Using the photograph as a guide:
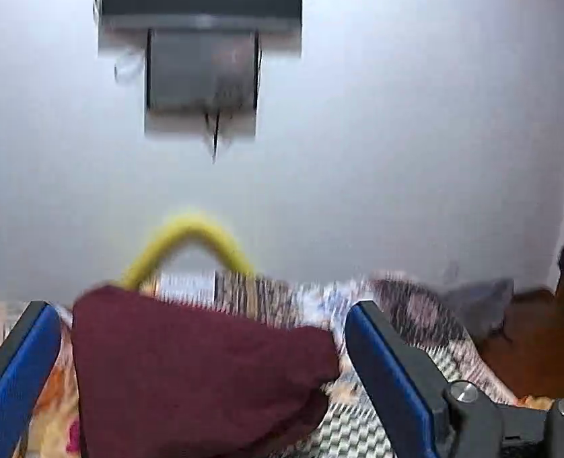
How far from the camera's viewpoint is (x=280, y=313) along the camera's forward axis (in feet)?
2.914

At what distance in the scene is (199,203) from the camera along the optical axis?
157.7cm

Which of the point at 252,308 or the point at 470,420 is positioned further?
the point at 252,308

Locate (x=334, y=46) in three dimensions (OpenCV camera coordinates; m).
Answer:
(0.225, -0.702, 1.492)

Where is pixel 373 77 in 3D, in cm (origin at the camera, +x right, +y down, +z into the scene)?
(38.7, -60.1, 156.6)

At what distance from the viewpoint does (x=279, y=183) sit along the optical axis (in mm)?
1622

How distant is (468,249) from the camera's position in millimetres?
1953

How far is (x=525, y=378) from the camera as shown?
151.1cm

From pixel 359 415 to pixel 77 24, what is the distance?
1511 millimetres

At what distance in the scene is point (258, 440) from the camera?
14.67 inches

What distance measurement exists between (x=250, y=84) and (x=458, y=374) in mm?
1136

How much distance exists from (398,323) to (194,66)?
1.055 meters

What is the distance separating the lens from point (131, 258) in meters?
1.588

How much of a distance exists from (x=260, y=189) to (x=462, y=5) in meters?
1.254

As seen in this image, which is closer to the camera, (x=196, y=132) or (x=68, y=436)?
(x=68, y=436)

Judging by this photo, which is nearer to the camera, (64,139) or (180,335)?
(180,335)

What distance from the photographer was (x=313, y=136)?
1.590 metres

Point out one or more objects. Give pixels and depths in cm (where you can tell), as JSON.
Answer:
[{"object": "maroon garment", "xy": [192, 383], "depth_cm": 39.0}, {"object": "yellow hoop", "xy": [192, 241]}]
